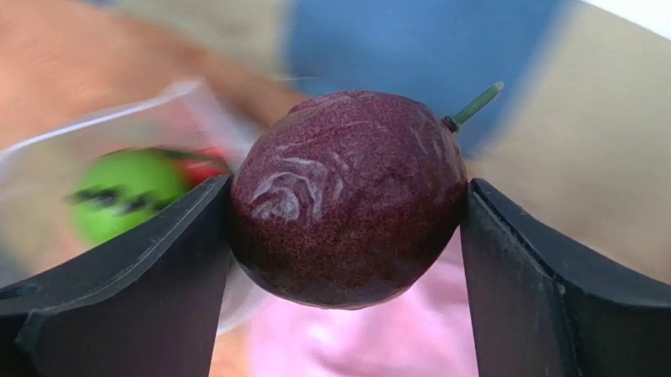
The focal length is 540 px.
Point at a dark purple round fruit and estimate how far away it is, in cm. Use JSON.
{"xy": [348, 196], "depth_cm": 11.9}
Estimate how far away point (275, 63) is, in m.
0.417
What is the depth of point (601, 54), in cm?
29.8
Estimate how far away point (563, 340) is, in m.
0.074
